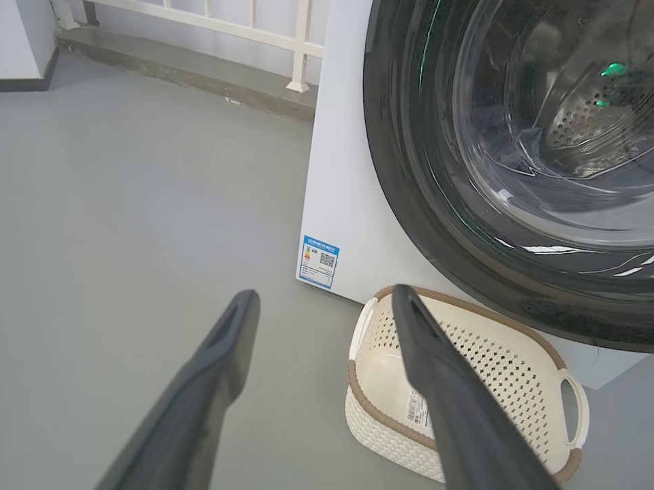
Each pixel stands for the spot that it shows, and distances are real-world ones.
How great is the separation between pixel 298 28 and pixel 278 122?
0.300 m

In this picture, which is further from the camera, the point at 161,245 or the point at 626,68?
the point at 161,245

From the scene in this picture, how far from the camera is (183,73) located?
1.167 meters

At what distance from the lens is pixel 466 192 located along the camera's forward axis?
39.4 cm

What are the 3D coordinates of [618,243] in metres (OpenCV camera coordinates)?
(0.322, -0.002, 0.352)

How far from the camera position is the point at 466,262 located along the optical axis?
40.4cm

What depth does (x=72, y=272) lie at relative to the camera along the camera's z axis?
0.584 meters

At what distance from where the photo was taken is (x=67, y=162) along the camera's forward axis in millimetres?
828

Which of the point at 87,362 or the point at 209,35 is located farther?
the point at 209,35

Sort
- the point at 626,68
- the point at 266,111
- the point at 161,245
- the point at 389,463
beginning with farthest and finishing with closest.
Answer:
the point at 266,111
the point at 161,245
the point at 389,463
the point at 626,68

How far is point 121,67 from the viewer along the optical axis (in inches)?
52.21

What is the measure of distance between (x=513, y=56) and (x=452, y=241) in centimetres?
21.3

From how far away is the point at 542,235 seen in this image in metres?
0.380

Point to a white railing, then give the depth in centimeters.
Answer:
(302,41), 103.6 centimeters

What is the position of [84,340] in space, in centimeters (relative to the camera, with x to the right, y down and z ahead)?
(-36.2, 14.4, 49.7)

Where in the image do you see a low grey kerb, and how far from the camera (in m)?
(186,68), 1.151 m

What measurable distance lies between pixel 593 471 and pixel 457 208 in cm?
43.9

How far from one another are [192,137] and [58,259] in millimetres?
549

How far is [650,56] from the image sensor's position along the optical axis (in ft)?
0.947
